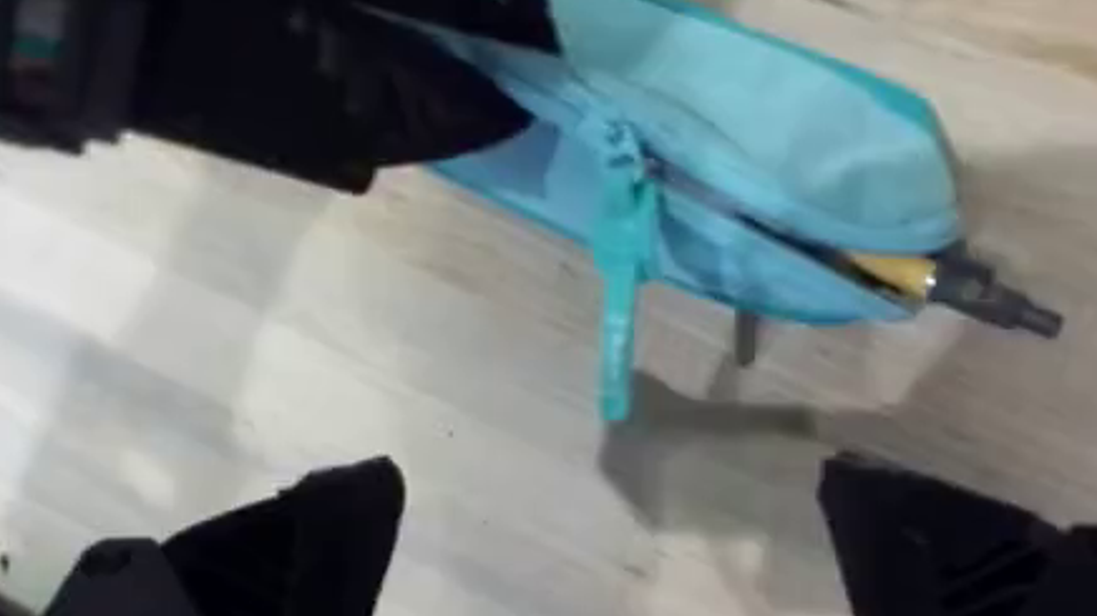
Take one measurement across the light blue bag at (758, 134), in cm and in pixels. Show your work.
True span: about 12.0 cm
Edges: (529, 217), (898, 85)
Span in the image = sqrt((898 - 529)^2 + (217 - 85)^2) = 392 px
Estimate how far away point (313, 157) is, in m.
0.204
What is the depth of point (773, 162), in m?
0.230
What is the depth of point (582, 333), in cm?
34.0
